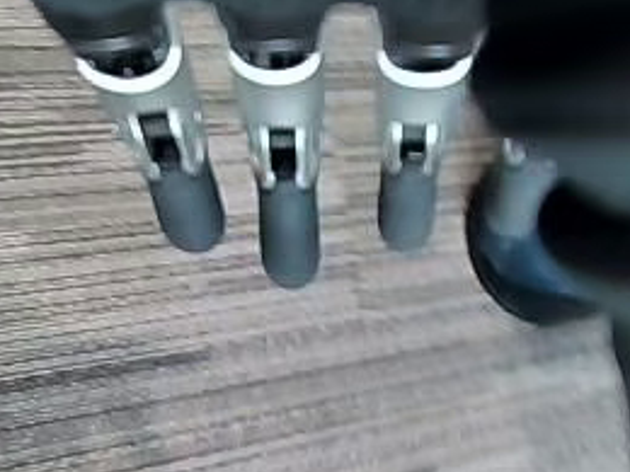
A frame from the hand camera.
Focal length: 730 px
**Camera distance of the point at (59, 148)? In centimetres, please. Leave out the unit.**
57.2

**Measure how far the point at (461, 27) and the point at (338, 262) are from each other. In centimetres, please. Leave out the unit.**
54.1

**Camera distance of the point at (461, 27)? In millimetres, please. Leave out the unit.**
81

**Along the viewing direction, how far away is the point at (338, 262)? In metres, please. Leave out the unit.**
0.620

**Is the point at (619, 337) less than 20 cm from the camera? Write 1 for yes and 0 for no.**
1

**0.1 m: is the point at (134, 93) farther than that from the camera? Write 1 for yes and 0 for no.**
1

